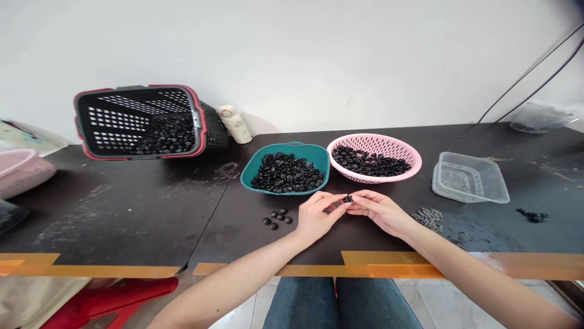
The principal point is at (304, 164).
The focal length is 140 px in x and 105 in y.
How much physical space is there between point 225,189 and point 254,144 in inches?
11.18

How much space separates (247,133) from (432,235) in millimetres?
636

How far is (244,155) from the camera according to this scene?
21.36 inches

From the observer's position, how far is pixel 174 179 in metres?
0.478

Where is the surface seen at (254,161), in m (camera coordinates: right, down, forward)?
(-0.139, -0.012, 0.403)

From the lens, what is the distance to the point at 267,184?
0.381 meters

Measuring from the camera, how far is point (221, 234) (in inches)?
12.81

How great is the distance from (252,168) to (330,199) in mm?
238

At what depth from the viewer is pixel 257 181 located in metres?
0.377

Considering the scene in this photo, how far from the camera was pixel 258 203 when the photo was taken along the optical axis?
37.9 cm

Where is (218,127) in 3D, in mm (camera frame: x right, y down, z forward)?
(-300, -174, 505)

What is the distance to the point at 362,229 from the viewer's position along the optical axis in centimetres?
32.6

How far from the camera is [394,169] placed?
0.382 meters

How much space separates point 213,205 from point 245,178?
147 mm

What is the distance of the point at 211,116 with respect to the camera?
0.470m

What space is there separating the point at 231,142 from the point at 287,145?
0.292 metres

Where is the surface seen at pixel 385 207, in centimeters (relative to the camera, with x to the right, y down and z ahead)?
(14.3, 10.0, 25.4)

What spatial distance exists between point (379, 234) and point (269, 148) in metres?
0.405
